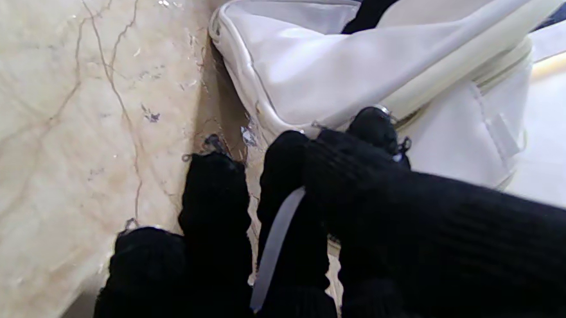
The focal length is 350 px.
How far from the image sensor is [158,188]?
0.160m

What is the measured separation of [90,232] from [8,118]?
0.140 feet

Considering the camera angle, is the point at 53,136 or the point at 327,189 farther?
the point at 53,136

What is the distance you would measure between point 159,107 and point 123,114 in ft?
0.099

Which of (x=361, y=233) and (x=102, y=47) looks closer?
(x=361, y=233)

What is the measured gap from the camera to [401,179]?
6.6cm

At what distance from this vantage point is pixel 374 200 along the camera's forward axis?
66mm

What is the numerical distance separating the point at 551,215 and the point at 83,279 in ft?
0.399

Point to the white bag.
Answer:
(352, 66)

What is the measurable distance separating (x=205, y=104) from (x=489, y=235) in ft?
0.674

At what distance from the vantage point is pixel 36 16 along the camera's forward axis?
4.88 inches

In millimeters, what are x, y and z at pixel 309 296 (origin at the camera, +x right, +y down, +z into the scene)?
(8, 39, 97)

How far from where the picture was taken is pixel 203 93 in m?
0.238

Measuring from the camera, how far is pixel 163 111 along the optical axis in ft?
0.602

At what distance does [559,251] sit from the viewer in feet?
0.158

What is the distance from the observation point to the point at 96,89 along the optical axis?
140 mm

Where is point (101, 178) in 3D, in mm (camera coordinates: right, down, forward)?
(-68, 7, 129)

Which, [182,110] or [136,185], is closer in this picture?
[136,185]
